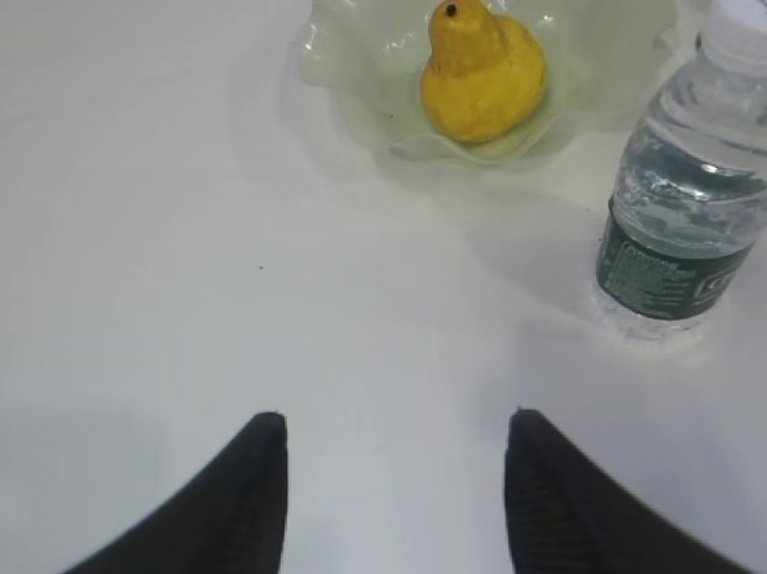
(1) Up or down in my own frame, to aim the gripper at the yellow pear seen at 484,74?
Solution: It's up in the gripper's frame.
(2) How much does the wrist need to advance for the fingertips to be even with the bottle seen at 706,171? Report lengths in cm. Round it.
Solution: Approx. 12 cm.
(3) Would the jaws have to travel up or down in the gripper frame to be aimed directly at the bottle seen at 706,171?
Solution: Shift up.
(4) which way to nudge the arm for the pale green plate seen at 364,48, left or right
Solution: Hmm, left.
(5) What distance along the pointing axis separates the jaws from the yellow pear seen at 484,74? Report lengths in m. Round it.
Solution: About 0.27 m along the axis.
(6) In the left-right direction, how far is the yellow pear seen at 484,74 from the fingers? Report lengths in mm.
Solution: Best guess: 52 mm right.
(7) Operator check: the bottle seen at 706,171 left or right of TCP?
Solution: For the bottle seen at 706,171, it's right.
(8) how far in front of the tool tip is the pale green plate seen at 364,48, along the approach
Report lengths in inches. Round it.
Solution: That'd be 14 in.
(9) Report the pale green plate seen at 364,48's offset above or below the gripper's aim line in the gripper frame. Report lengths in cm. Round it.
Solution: It's 7 cm up in the gripper's frame.
